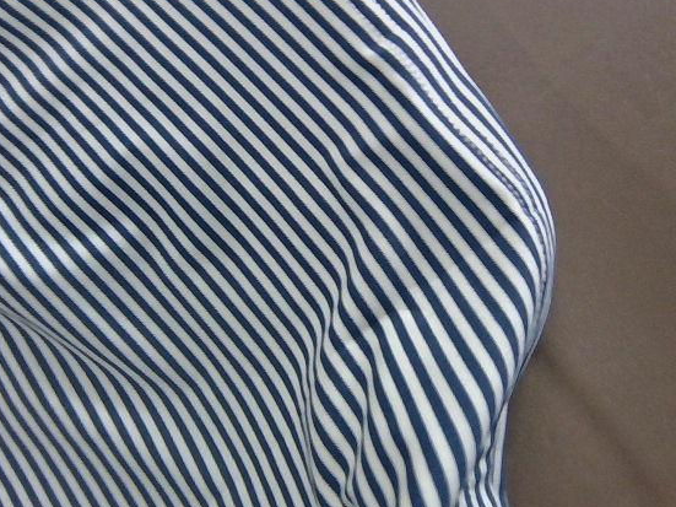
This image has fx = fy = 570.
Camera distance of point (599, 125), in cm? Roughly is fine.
20
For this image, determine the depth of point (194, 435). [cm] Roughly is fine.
21
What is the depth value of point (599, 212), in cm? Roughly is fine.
20
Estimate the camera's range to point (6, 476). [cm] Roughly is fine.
22
